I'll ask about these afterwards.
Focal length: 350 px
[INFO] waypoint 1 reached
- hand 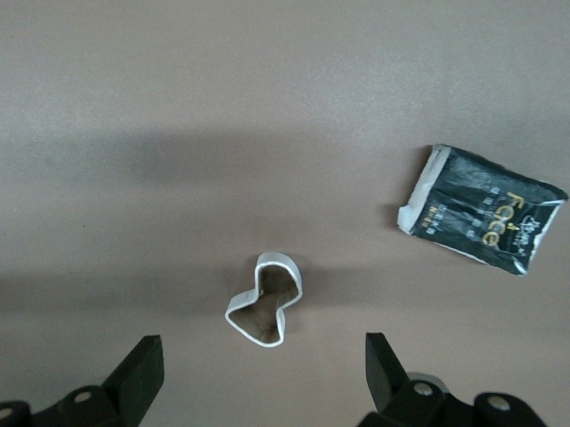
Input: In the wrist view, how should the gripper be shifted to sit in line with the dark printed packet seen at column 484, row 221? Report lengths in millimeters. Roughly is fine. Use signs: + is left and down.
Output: -116, -54
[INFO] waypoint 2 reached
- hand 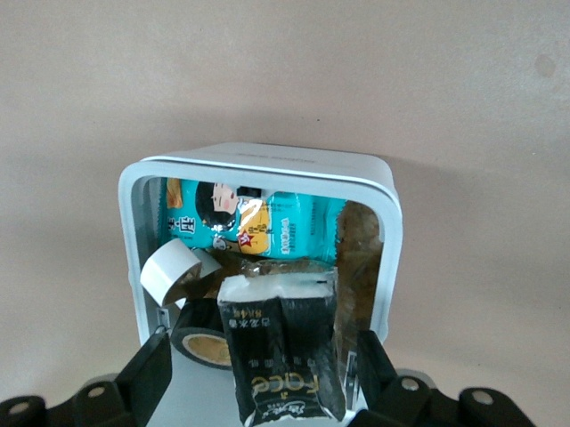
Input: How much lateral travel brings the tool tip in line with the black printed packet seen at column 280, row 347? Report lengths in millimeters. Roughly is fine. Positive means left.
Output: -8
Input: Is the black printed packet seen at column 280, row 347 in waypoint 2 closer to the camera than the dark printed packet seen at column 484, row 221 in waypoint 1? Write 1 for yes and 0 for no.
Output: 1
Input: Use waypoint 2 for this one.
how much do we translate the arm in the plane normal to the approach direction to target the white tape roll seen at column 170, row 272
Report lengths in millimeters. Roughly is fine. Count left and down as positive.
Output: 50, -27
